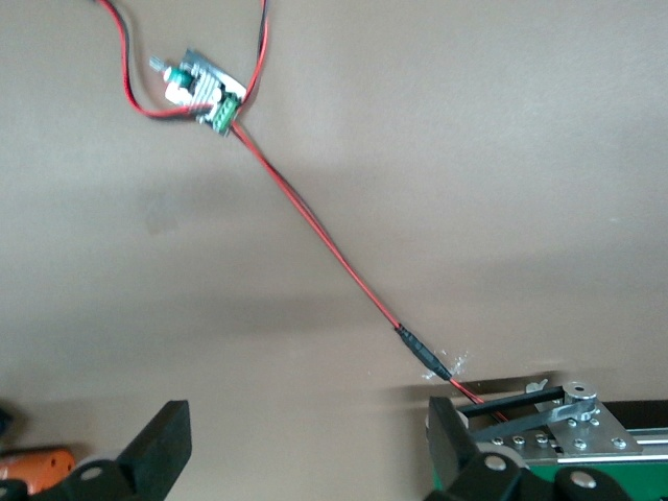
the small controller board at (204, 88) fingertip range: 22.0 centimetres
